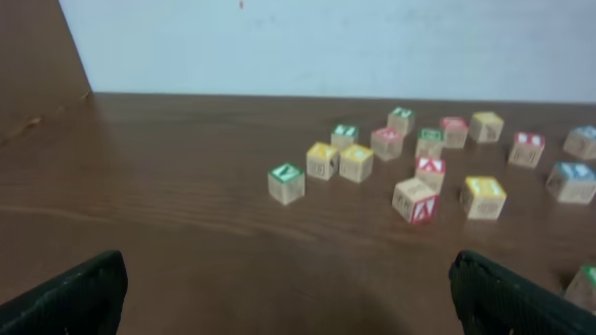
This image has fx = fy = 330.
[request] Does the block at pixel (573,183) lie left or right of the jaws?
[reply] From what I can see, right.
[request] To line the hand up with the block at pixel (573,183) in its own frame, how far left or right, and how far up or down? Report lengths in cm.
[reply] Move 29.3 cm right and 10.3 cm down.
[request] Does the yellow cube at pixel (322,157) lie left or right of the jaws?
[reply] From what I can see, right.
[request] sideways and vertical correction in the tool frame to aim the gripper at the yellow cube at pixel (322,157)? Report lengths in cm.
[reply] Shift 4.2 cm right and 10.3 cm down.
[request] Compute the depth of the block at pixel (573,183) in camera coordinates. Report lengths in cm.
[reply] That's 33.3 cm.
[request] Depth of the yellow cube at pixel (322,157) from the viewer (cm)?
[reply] 38.5 cm or so.
